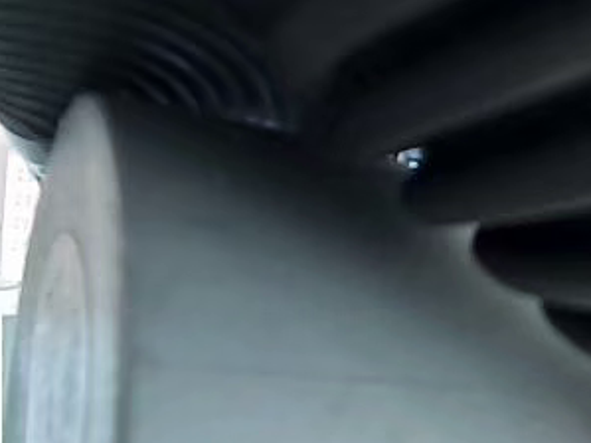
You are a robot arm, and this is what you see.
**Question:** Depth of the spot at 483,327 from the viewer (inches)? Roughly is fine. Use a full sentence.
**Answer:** The camera is separated from the spot at 483,327 by 3 in.

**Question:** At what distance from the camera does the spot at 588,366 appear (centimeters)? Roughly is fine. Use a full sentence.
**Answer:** Seen from the camera, the spot at 588,366 lies at a depth of 8 cm.

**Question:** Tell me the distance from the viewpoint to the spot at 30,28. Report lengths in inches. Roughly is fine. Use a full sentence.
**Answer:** From the viewpoint of this photo, the spot at 30,28 is 3 in away.

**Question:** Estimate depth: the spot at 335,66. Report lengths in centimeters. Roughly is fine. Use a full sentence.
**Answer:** Measured from the camera, the spot at 335,66 is 6 cm away.

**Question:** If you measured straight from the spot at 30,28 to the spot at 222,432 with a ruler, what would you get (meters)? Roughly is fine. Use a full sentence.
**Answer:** The spot at 222,432 lies at a distance from the spot at 30,28 of about 0.05 m.

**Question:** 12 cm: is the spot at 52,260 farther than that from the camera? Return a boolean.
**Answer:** false

